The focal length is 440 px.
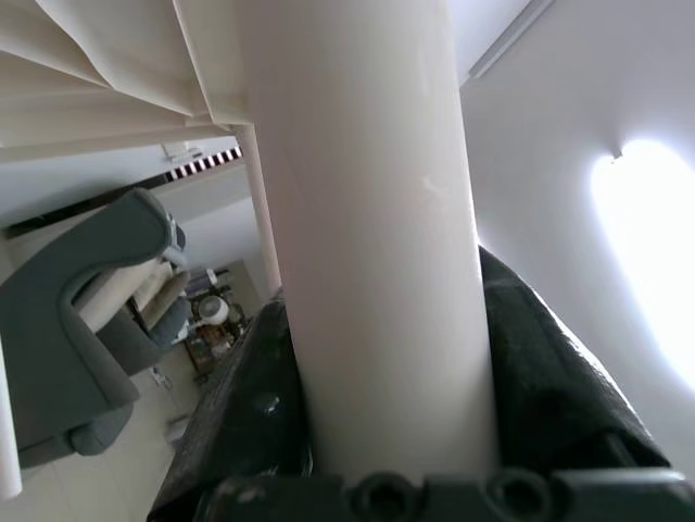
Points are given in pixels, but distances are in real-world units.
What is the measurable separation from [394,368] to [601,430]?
33 millimetres

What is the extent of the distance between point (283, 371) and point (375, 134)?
0.115 ft

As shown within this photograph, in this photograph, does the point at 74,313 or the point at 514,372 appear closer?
the point at 514,372

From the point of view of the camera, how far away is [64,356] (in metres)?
0.878

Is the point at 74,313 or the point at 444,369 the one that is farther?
the point at 74,313

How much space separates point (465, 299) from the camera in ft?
0.200

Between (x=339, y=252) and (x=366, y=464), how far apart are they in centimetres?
3.1

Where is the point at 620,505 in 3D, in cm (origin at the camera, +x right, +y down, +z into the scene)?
(3.4, 3.1, 5.5)

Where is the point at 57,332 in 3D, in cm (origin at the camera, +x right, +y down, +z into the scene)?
(-58.4, 15.3, 87.8)

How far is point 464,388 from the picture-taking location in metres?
0.061

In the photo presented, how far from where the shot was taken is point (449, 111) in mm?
60

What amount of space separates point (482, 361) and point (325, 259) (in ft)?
0.088

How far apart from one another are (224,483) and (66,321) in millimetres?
992

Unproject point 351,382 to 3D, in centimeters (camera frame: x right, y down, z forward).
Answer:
(0.0, 1.8, 6.1)

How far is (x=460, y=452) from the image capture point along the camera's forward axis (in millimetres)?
62

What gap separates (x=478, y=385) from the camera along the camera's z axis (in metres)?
0.063

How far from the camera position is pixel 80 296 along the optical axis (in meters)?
0.951

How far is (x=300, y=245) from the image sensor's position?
0.062 m

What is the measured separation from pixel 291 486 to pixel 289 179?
0.043 m

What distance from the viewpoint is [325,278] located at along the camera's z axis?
0.200 feet
